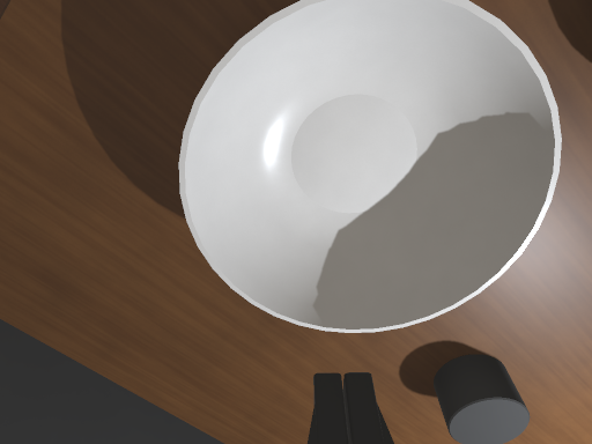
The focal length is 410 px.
i need the depth for the bowl located at x=369, y=161
Report lengths in centimeters. Answer: It's roughly 25.8 centimetres from the lens.
Between the cylinder located at x=480, y=400 and the bowl located at x=369, y=161, what's the distance? Report lengths in centimeters. Answer: That's roughly 20.4 centimetres.
how far away is the point at x=184, y=65 from the camera in this shot
Report lengths in centimeters. Answer: The depth is 23.5 centimetres.
The point at x=387, y=167 to the point at x=103, y=206, how far? Report lengths in centimeters. Answer: ~19.3 centimetres
Is the point at x=204, y=327 at less than 50 centimetres from the camera? Answer yes or no. Answer: Yes.
What depth does the camera see the point at x=387, y=167 at? Report lengths in centimeters. Answer: I'd say 26.0 centimetres.
